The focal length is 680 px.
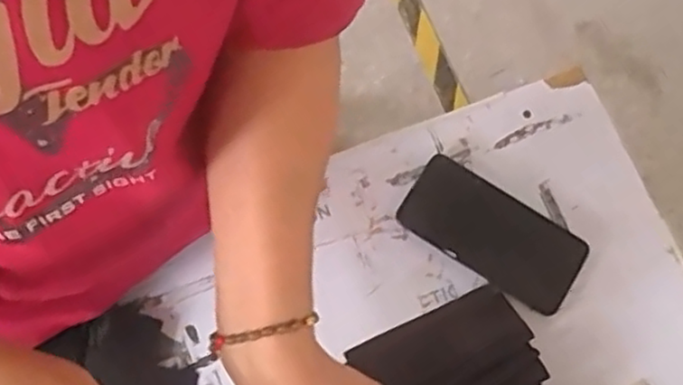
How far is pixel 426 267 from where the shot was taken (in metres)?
0.622

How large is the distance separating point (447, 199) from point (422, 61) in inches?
38.63

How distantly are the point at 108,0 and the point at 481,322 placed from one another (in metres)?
0.457

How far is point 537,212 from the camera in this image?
0.630 meters

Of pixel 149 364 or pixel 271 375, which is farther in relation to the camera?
pixel 149 364

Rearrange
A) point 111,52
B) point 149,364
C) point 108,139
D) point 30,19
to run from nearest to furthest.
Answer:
point 30,19
point 111,52
point 108,139
point 149,364

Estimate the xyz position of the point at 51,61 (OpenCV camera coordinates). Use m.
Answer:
(-0.109, -0.049, 0.256)

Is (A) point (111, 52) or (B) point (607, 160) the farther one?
(B) point (607, 160)

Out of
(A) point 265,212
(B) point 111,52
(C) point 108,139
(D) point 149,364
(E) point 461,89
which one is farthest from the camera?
(E) point 461,89

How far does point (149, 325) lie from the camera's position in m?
0.609

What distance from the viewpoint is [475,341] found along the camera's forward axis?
1.995ft

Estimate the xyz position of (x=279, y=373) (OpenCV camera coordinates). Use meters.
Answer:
(-0.035, 0.103, 0.387)

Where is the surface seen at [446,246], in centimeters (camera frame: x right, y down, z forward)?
(9.6, 4.9, 61.7)

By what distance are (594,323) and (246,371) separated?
0.356 m

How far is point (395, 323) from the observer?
24.14 inches

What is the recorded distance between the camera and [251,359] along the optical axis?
0.387 meters

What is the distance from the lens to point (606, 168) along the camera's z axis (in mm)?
648

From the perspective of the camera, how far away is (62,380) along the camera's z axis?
36.9 cm

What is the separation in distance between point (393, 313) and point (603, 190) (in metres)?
0.233

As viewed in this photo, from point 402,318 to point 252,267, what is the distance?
26.1 centimetres

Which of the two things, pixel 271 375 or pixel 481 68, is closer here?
pixel 271 375

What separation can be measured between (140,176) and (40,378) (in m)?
0.122

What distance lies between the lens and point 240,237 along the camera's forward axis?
39.2 centimetres
